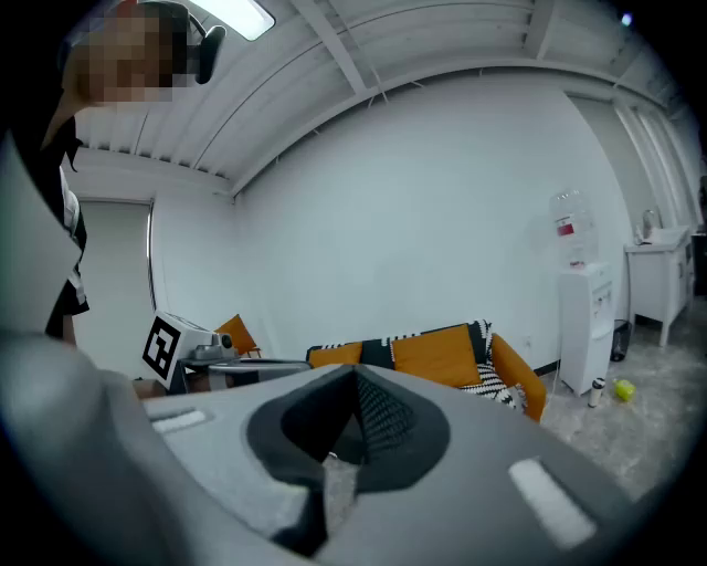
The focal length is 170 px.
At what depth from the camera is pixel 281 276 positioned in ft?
5.05

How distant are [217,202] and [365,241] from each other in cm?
173.0

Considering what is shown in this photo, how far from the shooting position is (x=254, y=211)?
5.276 feet

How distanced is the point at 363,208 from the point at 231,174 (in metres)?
1.64

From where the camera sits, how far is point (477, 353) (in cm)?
89.1

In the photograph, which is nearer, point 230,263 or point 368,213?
point 368,213

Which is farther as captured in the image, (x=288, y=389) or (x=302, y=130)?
(x=302, y=130)

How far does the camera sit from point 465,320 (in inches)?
39.96

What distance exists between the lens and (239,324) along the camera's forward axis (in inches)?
57.95

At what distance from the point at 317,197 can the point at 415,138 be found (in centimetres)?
91.2

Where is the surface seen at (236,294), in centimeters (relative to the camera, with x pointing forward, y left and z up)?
(157.5, 124.1, -13.9)

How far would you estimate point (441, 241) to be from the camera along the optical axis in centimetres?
102.8

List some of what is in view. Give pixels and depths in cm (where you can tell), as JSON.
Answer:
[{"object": "sofa", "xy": [443, 354], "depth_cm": 89.0}, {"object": "white water dispenser", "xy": [580, 321]}]

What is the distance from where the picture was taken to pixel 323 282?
1378 millimetres

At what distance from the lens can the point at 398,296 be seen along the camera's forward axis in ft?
3.85

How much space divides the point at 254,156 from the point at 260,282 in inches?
53.25

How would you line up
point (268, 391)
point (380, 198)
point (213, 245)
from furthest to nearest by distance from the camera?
point (213, 245)
point (380, 198)
point (268, 391)

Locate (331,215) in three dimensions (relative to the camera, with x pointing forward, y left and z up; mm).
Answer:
(1279, 166, 538)
